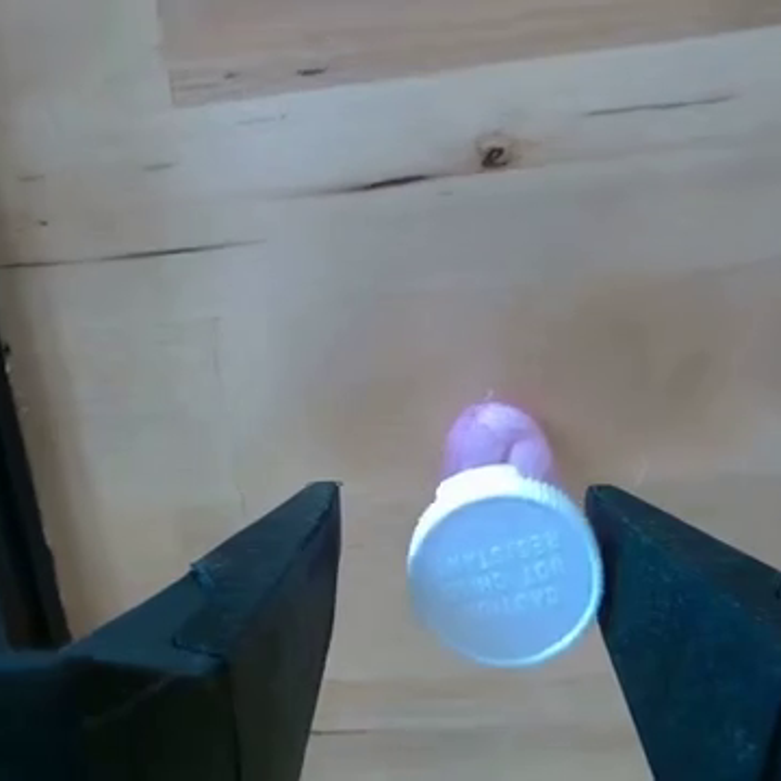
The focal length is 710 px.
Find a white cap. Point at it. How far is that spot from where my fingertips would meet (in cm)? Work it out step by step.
Where the fingertips would meet: at (475, 518), depth ~ 11.0 cm
White cap: at (504, 569), depth ~ 9.8 cm
Ahead = object depth - fingertip depth = 9.8 - 11.0 = -1.2 cm
Right of the fingertips ~ 0.3 cm
Down from the fingertips ~ 0.5 cm
Distance = sqrt(ahead**2 + right**2 + down**2) = sqrt((-1.2)**2 + 0.3**2 + 0.5**2) = 1.3 cm
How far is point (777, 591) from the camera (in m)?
0.07
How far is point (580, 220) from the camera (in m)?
0.15
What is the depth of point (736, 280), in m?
0.14
